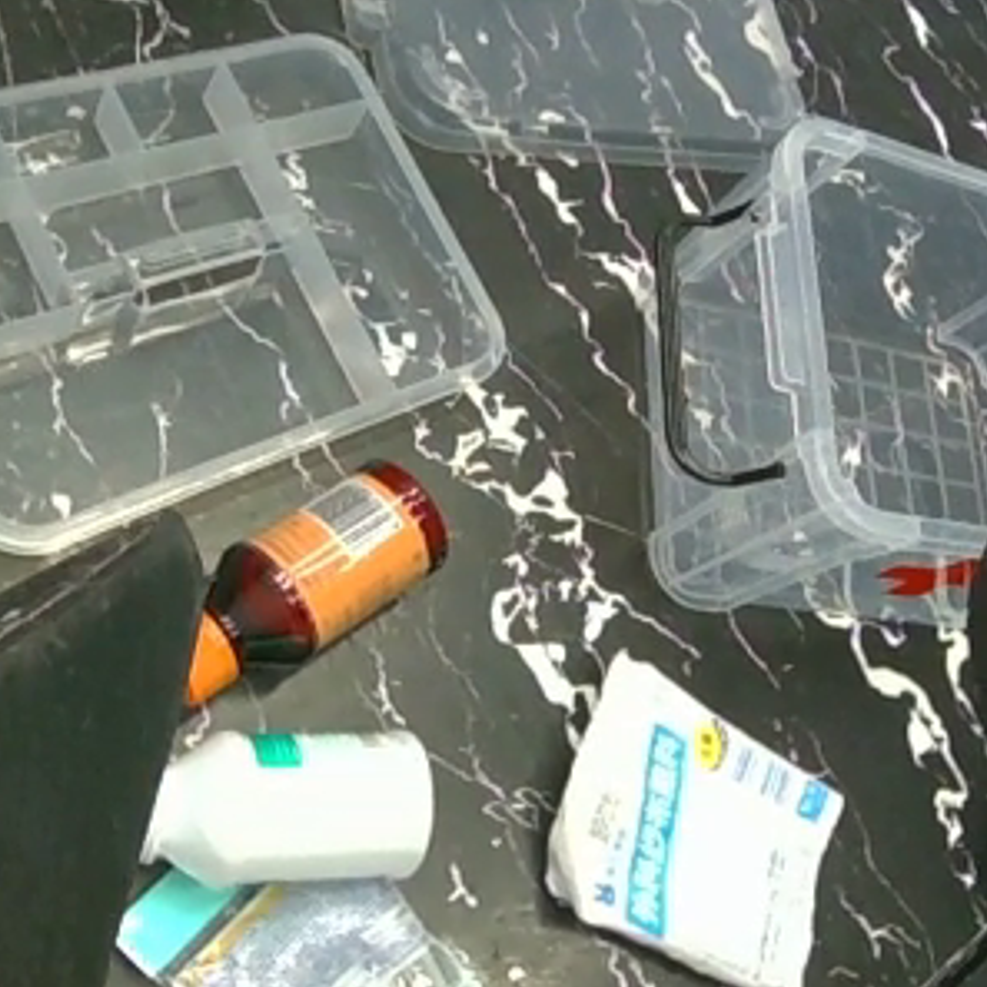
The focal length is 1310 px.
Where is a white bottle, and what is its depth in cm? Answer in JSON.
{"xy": [270, 805], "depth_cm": 38.0}
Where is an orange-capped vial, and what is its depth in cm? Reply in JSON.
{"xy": [300, 583], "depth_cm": 40.8}
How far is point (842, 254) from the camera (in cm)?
57.0
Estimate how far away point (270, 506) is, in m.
0.460
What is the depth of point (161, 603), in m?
0.138
